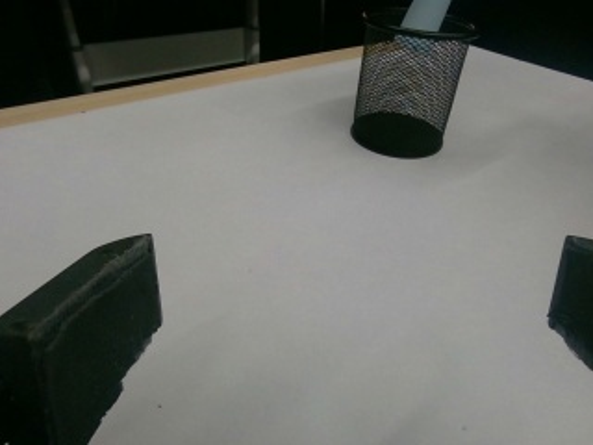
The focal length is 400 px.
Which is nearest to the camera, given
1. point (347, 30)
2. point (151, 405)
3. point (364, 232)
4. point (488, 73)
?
point (151, 405)

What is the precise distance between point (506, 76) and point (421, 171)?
0.331 meters

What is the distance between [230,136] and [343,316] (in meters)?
0.206

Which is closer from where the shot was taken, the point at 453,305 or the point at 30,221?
the point at 453,305

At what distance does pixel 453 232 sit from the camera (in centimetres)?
25.6

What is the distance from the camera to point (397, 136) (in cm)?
32.1

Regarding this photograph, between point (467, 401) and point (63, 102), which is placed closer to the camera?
point (467, 401)

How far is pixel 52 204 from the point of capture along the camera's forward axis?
0.257 meters

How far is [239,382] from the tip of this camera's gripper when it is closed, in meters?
0.091

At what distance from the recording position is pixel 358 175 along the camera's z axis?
12.01 inches

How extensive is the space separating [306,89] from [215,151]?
0.169 metres

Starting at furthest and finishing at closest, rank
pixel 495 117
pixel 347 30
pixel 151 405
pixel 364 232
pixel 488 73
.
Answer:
pixel 347 30, pixel 488 73, pixel 495 117, pixel 364 232, pixel 151 405

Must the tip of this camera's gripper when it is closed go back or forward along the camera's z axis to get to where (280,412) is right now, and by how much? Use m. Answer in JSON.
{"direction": "forward", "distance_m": 0.046}

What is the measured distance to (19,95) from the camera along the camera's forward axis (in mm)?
1269

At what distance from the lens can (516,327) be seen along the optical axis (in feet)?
0.643

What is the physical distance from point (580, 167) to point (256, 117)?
0.965ft

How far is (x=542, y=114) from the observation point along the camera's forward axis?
434mm

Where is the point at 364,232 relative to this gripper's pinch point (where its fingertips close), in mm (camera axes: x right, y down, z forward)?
(26, 0, 139)

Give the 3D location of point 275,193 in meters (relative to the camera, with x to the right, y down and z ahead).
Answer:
(-0.014, -0.020, 0.279)

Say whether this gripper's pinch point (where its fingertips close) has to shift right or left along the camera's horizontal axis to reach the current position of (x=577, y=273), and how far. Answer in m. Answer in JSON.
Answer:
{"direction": "right", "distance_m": 0.039}

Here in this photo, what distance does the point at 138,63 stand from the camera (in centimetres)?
164.1

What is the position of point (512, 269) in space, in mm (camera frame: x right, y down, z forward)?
(127, 28, 230)

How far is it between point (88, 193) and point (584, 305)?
10.82 inches

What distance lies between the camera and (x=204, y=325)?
0.190 metres

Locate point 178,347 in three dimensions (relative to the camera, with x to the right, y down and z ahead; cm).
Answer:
(-5.2, 5.5, 17.9)

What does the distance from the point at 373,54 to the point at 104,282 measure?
0.285m

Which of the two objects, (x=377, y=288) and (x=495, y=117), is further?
(x=495, y=117)
